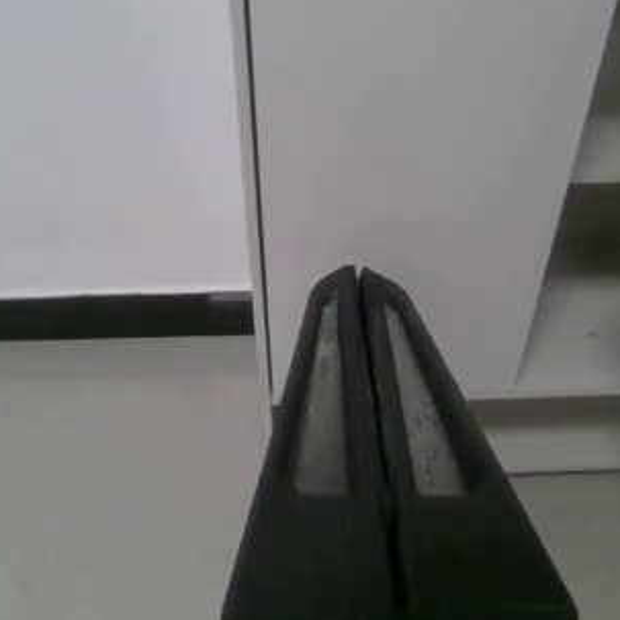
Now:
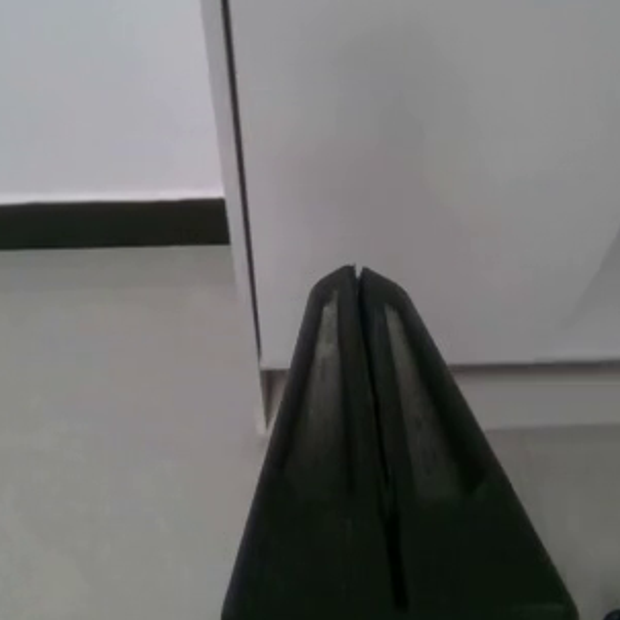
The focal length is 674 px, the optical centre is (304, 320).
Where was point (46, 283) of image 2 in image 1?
[86, 364]
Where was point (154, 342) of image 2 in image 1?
[179, 410]
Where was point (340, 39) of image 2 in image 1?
[329, 126]
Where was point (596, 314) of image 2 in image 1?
[548, 360]
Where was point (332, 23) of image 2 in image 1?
[323, 115]
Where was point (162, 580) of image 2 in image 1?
[184, 605]
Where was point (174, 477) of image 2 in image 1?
[196, 519]
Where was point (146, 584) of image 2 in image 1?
[169, 608]
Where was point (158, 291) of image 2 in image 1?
[183, 369]
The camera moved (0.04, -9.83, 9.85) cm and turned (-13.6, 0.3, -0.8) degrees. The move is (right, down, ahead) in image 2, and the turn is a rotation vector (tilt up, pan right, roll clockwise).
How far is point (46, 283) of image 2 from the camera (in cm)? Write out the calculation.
In image 1: (86, 364)
Lens distortion: small
Corrected for the turn = (86, 364) rotated by (13.6, -0.3, 0.8) degrees = (80, 200)
Disparity in y = 200 - 283 = -83 px
Pixels from centre = 200 - 320 = -120 px
Depth = (focal length * move down - pixels from centre * move ahead) / disparity = (674 * (-9.83) - (-120) * 9.85) / (-83) = (-6625.42 - (-1182)) / (-83) = -5443.42 / (-83) = 65.6 cm
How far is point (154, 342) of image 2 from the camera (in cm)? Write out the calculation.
In image 1: (179, 410)
Lens distortion: small
Corrected for the turn = (179, 410) rotated by (13.6, -0.3, 0.8) degrees = (176, 247)
Disparity in y = 247 - 342 = -95 px
Pixels from centre = 247 - 320 = -73 px
Depth = (focal length * move down - pixels from centre * move ahead) / disparity = (674 * (-9.83) - (-73) * 9.85) / (-95) = (-6625.42 - (-719.05)) / (-95) = -5906.37 / (-95) = 62.2 cm
